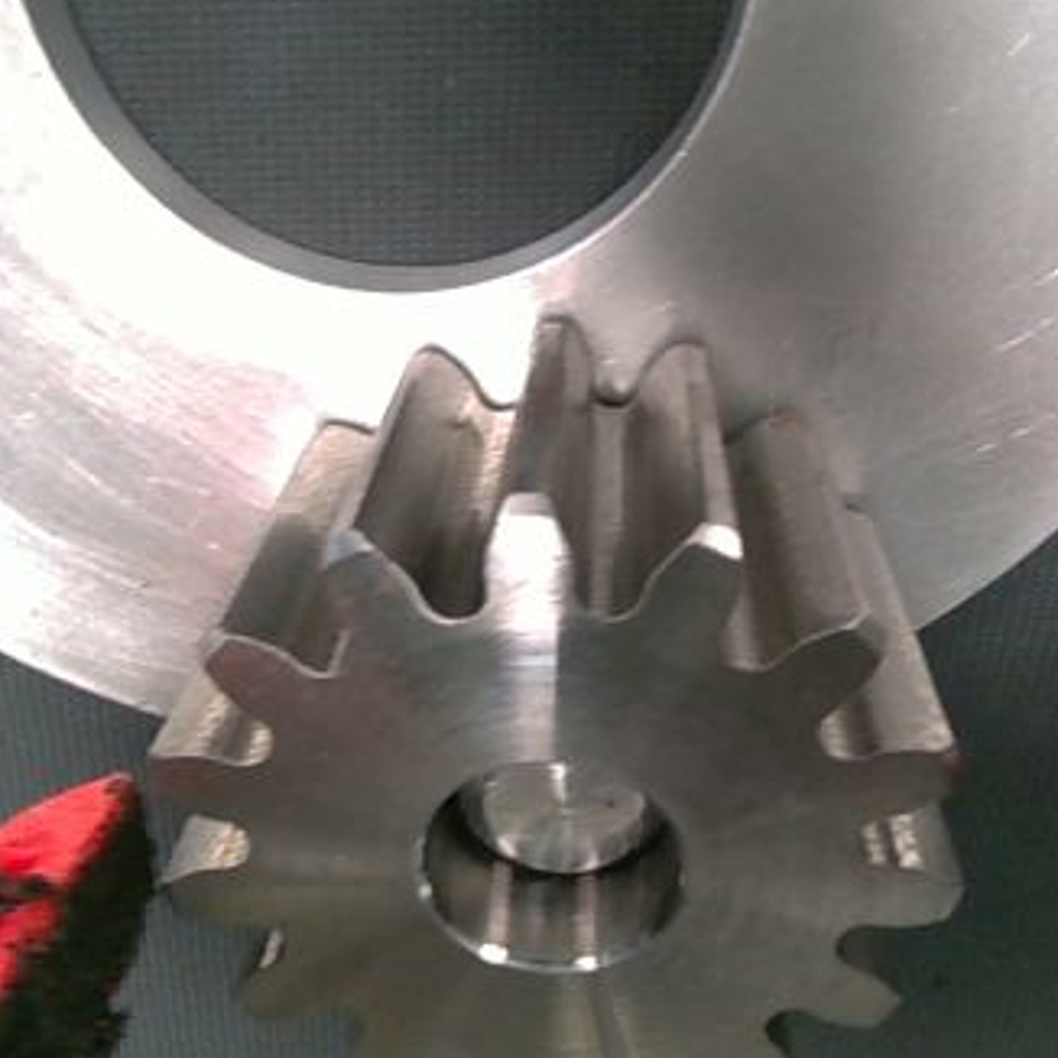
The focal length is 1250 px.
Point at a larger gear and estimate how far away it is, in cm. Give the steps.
Location: (569, 757)
Edge pixels: (250, 571), (942, 921)
Size in the image = sqrt((942 - 250)^2 + (921 - 571)^2) = 775 px
Actual size: about 5.0 cm
Distance from the camera = focal length * actual size / size in the image = 1250 * 5.0 / 775 = 8.1 cm
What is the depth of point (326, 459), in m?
0.090
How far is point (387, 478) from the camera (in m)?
0.079
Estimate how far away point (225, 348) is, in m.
0.094
